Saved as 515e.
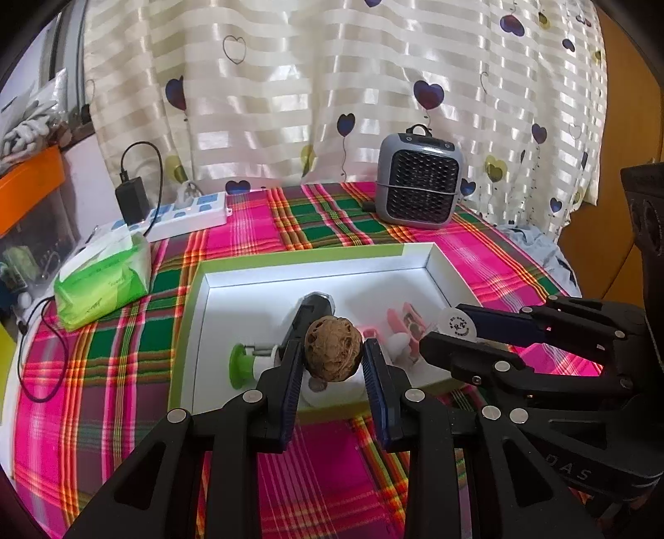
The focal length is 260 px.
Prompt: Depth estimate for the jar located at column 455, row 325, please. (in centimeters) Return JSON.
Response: {"value_cm": 12.5}

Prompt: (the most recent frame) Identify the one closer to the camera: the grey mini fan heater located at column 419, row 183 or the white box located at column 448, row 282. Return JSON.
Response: {"value": "white box"}

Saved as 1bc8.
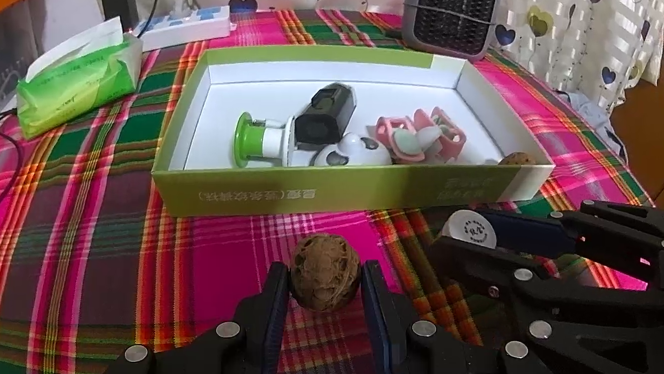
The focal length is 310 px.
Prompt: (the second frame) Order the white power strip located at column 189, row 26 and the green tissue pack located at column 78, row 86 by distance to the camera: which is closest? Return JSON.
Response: {"value": "green tissue pack"}

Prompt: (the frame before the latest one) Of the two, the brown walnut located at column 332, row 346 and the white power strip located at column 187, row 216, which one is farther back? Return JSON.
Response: {"value": "white power strip"}

